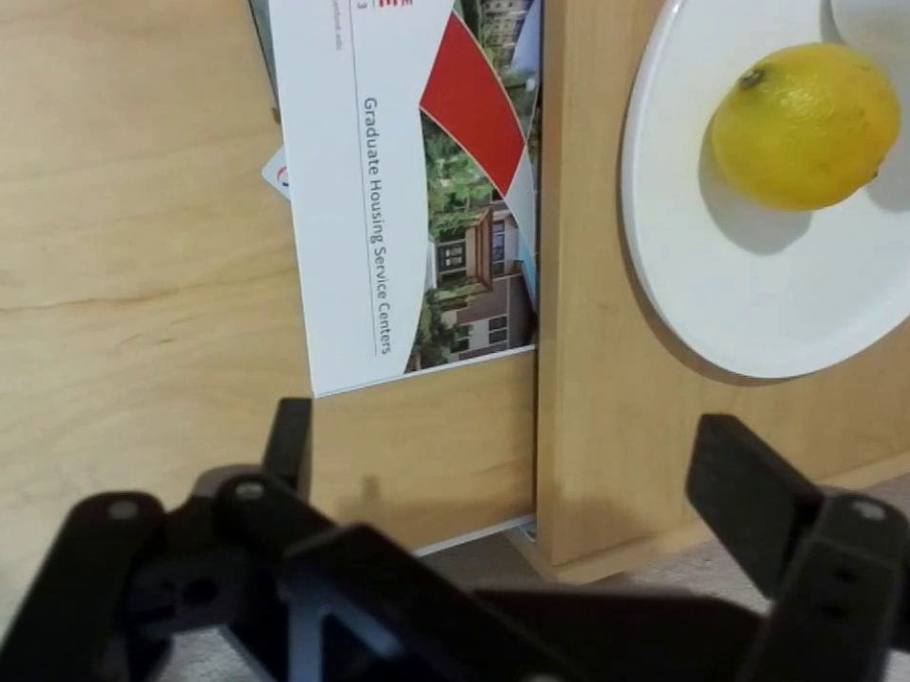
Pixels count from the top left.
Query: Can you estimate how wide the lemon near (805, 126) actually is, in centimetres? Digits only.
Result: 7.0
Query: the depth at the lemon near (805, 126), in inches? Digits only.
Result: 11.5
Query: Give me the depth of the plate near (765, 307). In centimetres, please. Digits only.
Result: 38.6
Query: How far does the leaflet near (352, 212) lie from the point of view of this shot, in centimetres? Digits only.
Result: 33.1
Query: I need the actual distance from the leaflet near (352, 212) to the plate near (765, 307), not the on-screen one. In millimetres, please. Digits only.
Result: 234
